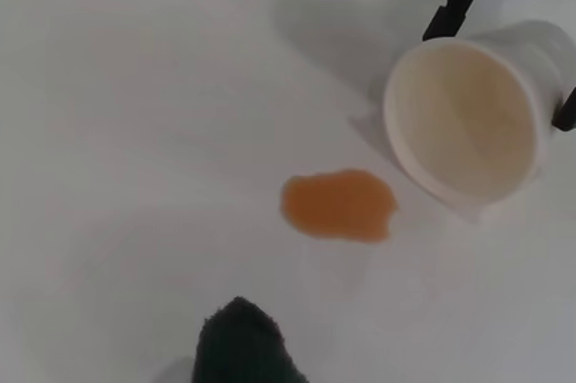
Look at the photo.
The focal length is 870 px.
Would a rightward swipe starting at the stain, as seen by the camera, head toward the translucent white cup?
yes
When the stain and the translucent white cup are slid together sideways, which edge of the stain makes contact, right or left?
right
